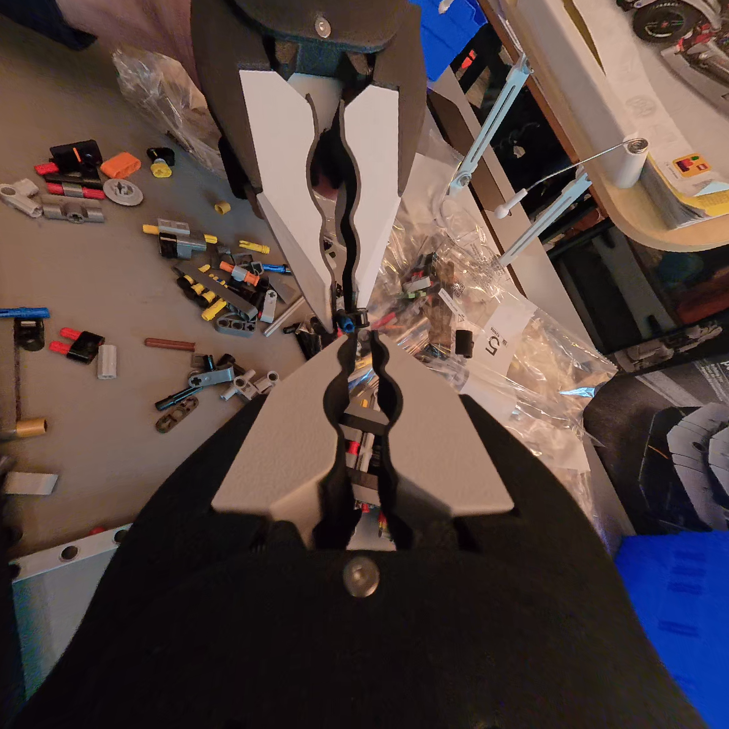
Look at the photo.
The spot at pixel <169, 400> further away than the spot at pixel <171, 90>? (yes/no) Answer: No.
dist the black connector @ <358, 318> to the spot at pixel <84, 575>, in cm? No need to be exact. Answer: 16
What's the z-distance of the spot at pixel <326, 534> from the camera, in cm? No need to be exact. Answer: 18
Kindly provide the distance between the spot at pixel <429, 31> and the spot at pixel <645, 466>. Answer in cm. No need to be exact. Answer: 69
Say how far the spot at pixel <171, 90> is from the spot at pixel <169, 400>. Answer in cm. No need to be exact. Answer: 22
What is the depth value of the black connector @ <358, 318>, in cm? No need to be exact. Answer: 14
